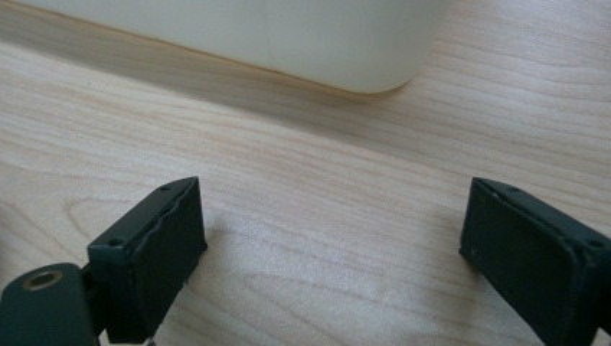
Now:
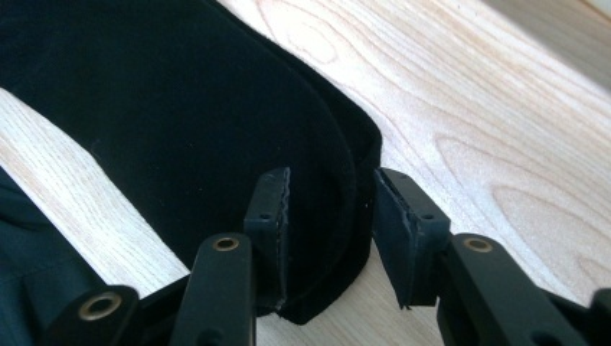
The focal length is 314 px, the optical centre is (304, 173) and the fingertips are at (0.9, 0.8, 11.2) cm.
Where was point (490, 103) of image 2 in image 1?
[126, 152]
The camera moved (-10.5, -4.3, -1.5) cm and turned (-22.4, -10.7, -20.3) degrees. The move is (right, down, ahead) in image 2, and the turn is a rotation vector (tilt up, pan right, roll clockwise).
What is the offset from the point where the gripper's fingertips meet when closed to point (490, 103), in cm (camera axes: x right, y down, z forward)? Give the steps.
Match in image 1: (126, 152)
Lens distortion: small
Corrected for the turn = (126, 152) rotated by (22.4, 10.7, 20.3) degrees = (218, -29)
Parallax in x = 218 − 490 = -272 px
Pixels from centre = 218 − 304 = -86 px
Depth = (focal length × move right − pixels from centre × move ahead) / parallax = (314 × (-10.5) − (-86) × (-1.5)) / (-272) = (-3297 − 129) / (-272) = -3426 / (-272) = 12.6 cm
Right of the camera ≈ 7.6 cm
Down from the camera ≈ -2.9 cm
Offset = (right, down, depth) − fingertips = (7.6, -2.9, 12.6) − (0.9, 0.8, 11.2) = (6.7, -3.7, 1.4) cm
Between the fingers? no
